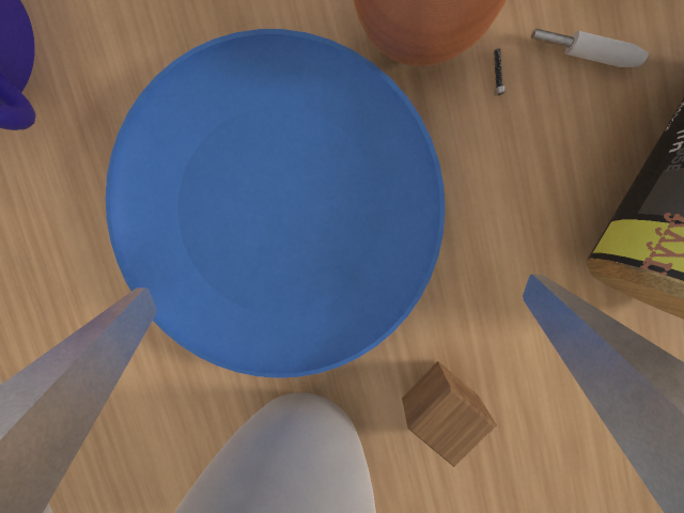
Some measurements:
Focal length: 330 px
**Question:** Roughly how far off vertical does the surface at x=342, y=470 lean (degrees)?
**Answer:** 3 degrees

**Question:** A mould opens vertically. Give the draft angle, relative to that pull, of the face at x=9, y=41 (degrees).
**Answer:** 1 degree

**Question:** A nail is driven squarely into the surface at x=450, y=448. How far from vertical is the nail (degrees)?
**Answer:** 0 degrees

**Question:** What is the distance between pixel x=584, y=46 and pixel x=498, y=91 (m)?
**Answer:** 0.038 m

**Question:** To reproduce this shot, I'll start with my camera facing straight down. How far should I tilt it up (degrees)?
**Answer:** 8 degrees

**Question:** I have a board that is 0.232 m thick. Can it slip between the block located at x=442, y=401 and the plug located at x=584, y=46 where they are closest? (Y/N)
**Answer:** N

